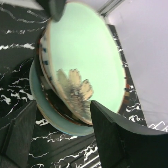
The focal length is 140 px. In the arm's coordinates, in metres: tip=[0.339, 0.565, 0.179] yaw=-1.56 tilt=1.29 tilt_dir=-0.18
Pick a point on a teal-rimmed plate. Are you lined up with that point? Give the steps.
Teal-rimmed plate: pixel (56, 122)
Spot straight below the gripper: (20, 118)
Gap right in the image: about 0.055 m
Gap up in the image: about -0.009 m
Image right, in the arm's axes = (cos(yaw), sin(yaw)) = (cos(-1.56), sin(-1.56)) = (0.011, -1.000)
Image up, in the arm's axes = (-sin(yaw), cos(yaw)) = (1.000, 0.011)
Move = gap right * image right + gap up * image up = 0.055 * (0.011, -1.000) + (-0.009) * (1.000, 0.011) = (-0.008, -0.055) m
Target = tip + move = (0.339, 0.565) + (-0.008, -0.055) = (0.331, 0.510) m
Distance to move = sqrt((-0.008)^2 + (-0.055)^2) = 0.056 m
Lined up (within 0.02 m)? 0.056 >= 0.02, so no
